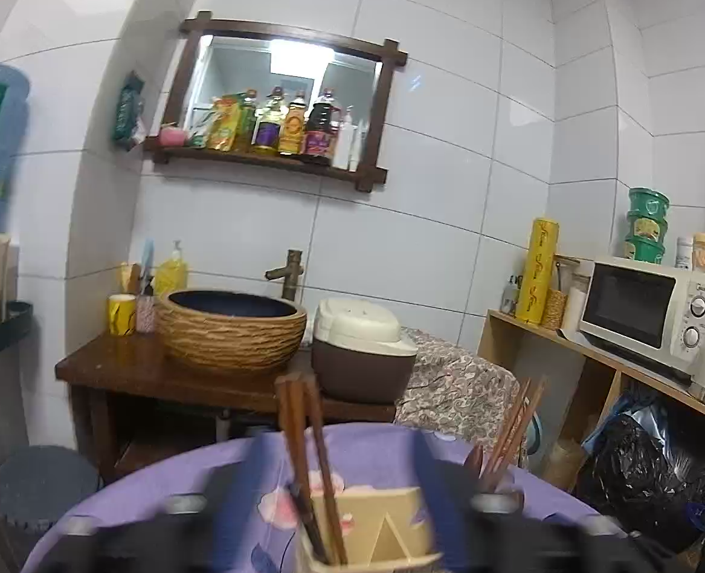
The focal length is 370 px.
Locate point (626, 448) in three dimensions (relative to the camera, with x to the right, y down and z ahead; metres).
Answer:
(0.608, 0.326, 0.590)

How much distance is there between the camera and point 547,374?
3.923 ft

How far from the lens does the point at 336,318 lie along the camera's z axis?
0.757 metres

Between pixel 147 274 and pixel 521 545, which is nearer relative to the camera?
pixel 521 545

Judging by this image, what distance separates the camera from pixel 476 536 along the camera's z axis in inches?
2.94

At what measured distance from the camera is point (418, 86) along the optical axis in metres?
1.186

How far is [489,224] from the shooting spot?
4.286ft

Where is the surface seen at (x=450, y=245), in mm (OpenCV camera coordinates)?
(348, -152, 1284)

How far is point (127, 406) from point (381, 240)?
0.928 meters

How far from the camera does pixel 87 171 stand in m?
0.684

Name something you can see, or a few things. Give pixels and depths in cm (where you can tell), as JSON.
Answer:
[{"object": "microwave", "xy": [653, 307], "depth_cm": 72.6}, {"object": "black bag", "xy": [647, 477]}]

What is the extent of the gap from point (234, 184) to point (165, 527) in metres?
1.154

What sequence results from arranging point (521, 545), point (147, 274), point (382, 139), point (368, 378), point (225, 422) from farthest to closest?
point (382, 139), point (147, 274), point (225, 422), point (368, 378), point (521, 545)

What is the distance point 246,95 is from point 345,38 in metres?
0.400

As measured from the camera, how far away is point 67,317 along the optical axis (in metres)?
0.680

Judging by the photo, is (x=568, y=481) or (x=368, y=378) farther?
(x=568, y=481)

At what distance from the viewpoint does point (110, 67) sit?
63.0 centimetres

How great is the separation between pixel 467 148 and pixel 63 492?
62.23 inches
